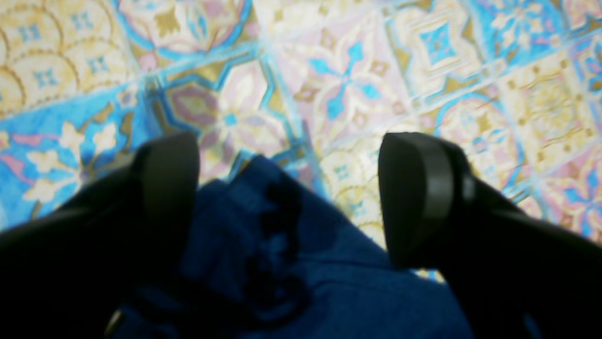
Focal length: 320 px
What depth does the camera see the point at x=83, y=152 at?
About 0.185 metres

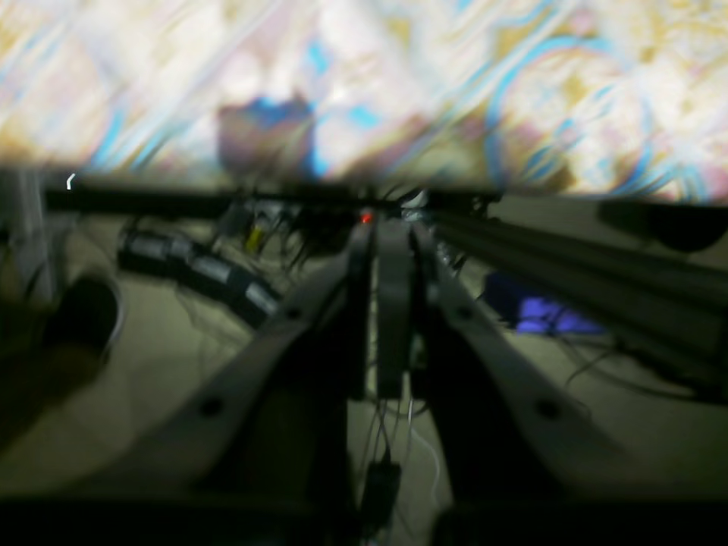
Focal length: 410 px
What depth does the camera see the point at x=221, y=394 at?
About 0.067 metres

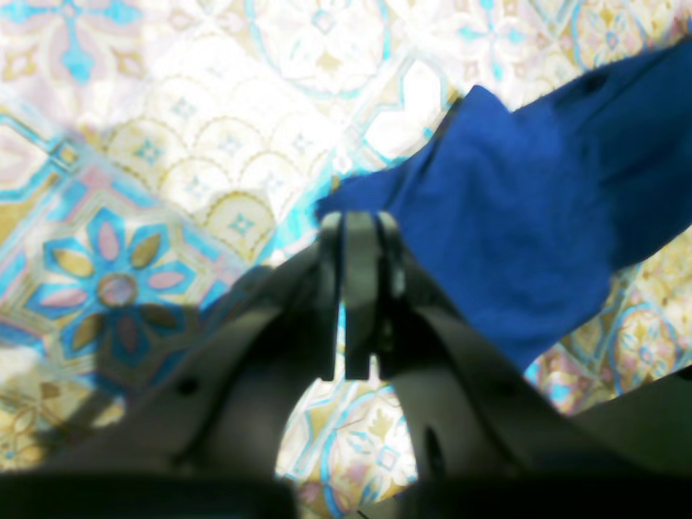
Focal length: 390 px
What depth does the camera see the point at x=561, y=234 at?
About 0.278 metres

